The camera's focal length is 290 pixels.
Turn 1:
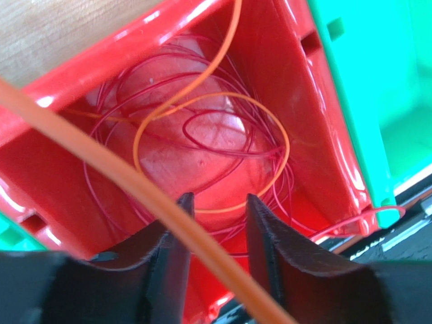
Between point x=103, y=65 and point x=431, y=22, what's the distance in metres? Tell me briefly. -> Approximately 0.219 m.
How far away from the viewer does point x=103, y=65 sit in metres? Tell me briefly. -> Approximately 0.085 m.
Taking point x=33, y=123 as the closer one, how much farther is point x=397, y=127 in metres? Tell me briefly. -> by 0.135 m
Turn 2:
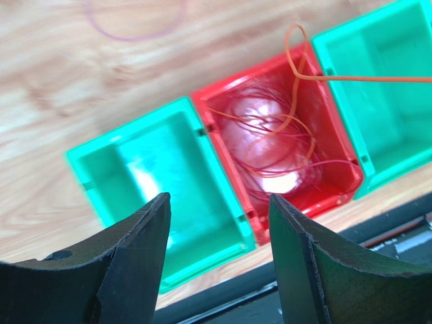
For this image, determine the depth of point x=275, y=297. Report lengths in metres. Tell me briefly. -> 0.369 m, roughly.
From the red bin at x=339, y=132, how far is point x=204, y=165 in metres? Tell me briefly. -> Estimated: 0.151 m.
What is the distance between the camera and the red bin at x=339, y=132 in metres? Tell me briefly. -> 0.277 m.
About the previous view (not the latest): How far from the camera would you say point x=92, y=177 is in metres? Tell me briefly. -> I'd say 0.168 m.
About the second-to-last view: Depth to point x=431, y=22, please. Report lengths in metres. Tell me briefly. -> I'd estimate 0.194 m.
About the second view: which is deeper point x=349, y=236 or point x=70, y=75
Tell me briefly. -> Probably point x=349, y=236.
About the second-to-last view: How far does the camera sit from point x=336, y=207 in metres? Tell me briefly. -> 0.161 m, roughly.
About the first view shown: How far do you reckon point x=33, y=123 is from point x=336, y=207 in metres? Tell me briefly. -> Looks like 0.147 m.
